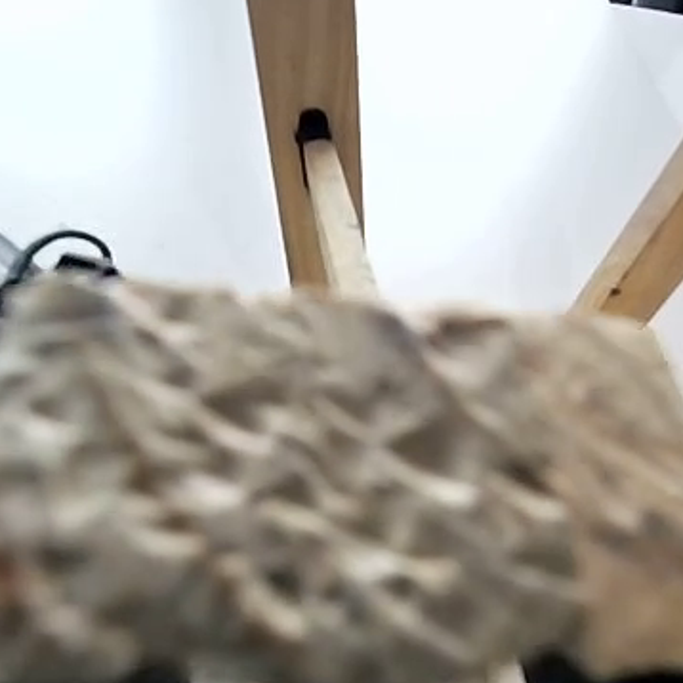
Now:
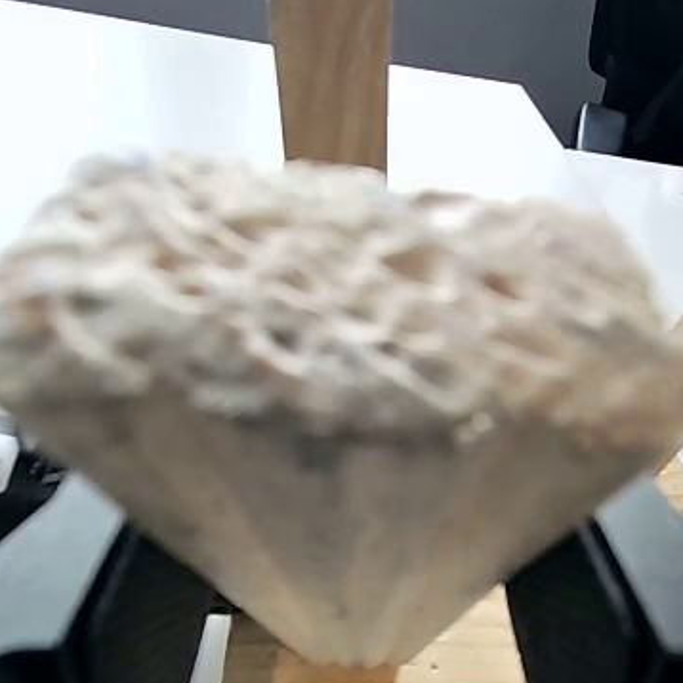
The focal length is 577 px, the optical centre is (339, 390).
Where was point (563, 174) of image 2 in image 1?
[607, 34]
